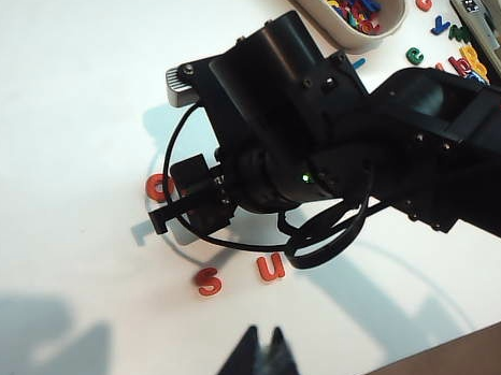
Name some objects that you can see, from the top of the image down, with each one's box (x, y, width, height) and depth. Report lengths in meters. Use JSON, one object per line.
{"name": "red plastic letter", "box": [257, 253, 28, 29], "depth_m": 0.445}
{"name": "red plastic letter", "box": [195, 268, 26, 29], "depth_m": 0.424}

